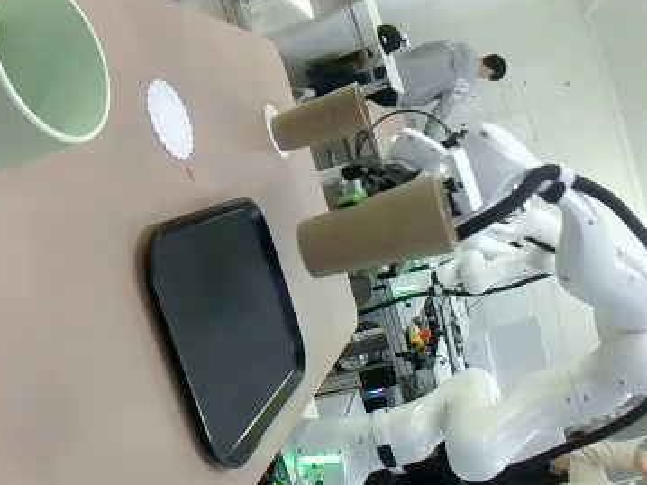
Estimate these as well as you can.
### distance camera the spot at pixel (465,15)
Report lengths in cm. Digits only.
473.7

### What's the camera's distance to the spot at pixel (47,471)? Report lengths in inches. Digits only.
15.9

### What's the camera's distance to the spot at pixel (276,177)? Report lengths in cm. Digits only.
106.0

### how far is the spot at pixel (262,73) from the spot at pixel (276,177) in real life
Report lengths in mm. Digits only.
204

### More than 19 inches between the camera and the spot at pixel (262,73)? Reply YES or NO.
YES

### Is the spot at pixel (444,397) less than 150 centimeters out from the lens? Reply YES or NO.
YES

